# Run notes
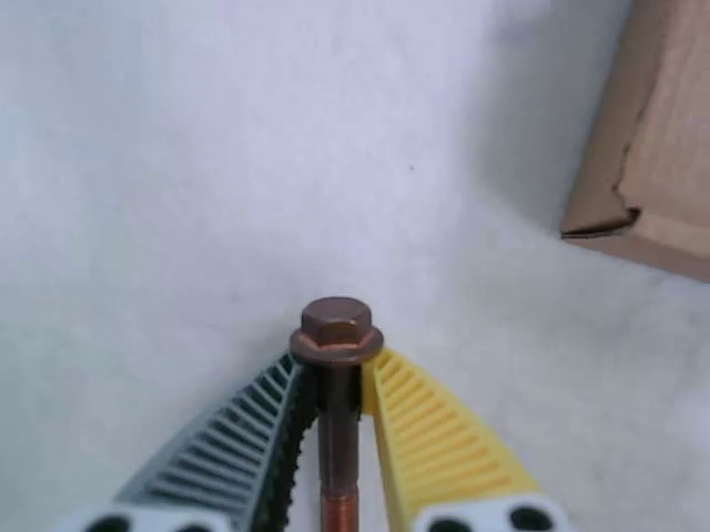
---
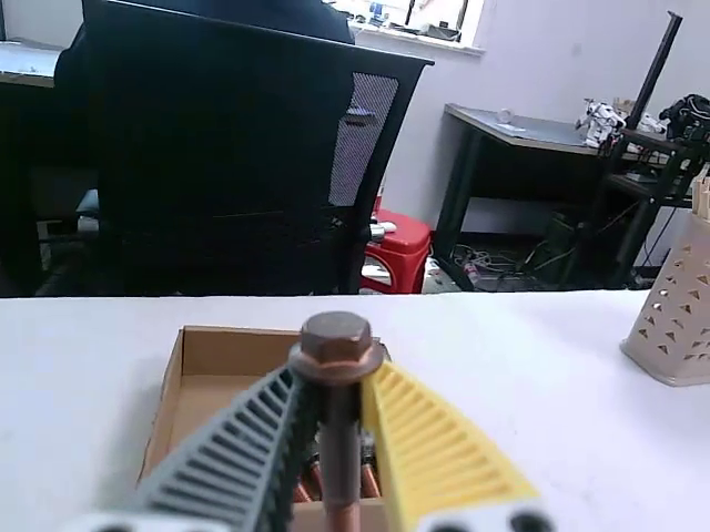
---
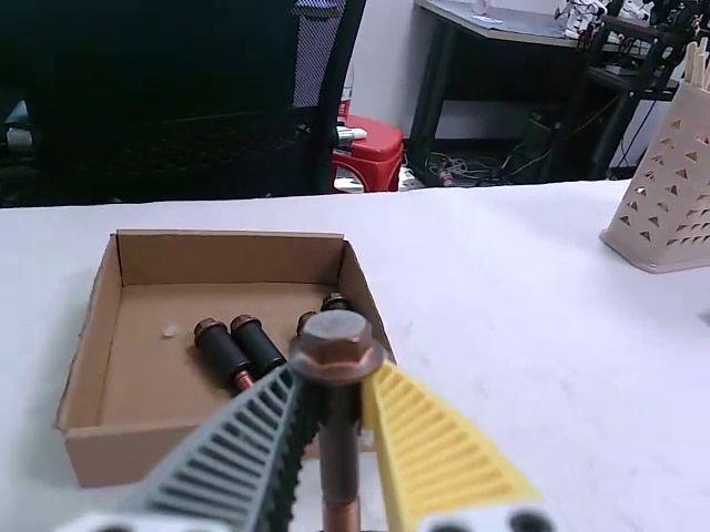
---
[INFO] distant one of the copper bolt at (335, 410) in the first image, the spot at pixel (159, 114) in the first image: the spot at pixel (159, 114) in the first image
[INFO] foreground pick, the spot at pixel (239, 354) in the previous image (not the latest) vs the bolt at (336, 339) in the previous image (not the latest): the bolt at (336, 339) in the previous image (not the latest)
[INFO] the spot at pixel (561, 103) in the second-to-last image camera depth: 229.1 centimeters
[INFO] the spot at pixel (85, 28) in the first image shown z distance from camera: 16.5 centimeters
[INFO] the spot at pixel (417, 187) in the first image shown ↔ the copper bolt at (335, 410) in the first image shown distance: 7.9 centimeters
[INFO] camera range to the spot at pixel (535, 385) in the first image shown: 15.8 centimeters
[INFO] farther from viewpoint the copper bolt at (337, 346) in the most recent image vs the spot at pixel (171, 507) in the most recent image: the copper bolt at (337, 346) in the most recent image
